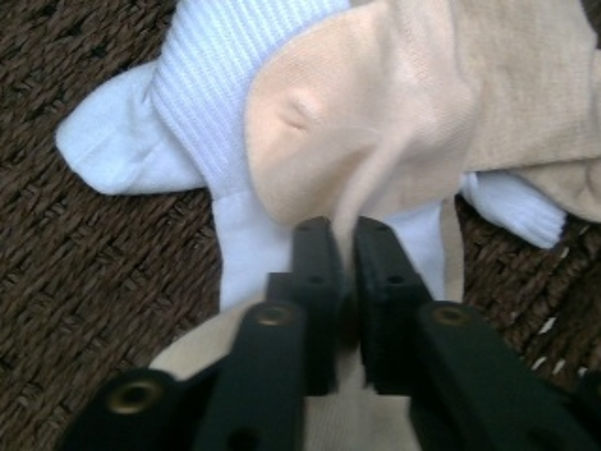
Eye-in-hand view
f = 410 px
Query: Calculate the distance from the beige sock at pixel (x=429, y=104) to the spot at (x=252, y=94). Tell me briefly.
Result: About 2.1 inches apart.
Query: Judging from the image, how far is the spot at (x=526, y=117) from the white sock at pixel (x=205, y=104)? Tell me briefly.
Result: I'd say 4.5 inches.
Query: When you look at this photo, can you tell me which of the two, the beige sock at pixel (x=429, y=104) or the white sock at pixel (x=205, y=104), is positioned farther away from the camera that took it? Tell me briefly.
Result: The white sock is further.
